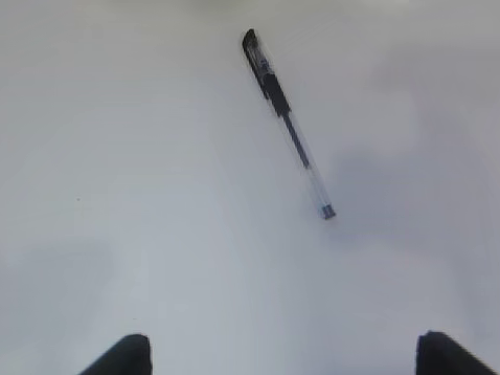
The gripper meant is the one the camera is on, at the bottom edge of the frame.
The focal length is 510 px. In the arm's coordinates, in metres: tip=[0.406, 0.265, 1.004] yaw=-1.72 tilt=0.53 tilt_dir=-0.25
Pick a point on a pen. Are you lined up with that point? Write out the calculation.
Pen: at (288, 123)
Going straight down, the gripper lands at: (259, 334)
Offset right in the image ≈ 0.019 m
Offset up in the image ≈ 0.150 m
Image right, in the arm's axes = (cos(yaw), sin(yaw)) = (cos(-1.72), sin(-1.72)) = (-0.149, -0.989)
Image up, in the arm's axes = (-sin(yaw), cos(yaw)) = (0.989, -0.149)
Move = offset right * image right + offset up * image up = 0.019 * (-0.149, -0.989) + 0.150 * (0.989, -0.149) = (0.146, -0.041) m
New position = tip + move = (0.406, 0.265) + (0.146, -0.041) = (0.552, 0.224) m
Length of the move = sqrt(0.146^2 + (-0.041)^2) = 0.152 m
Lined up (within 0.02 m)? 0.152 >= 0.02, so no
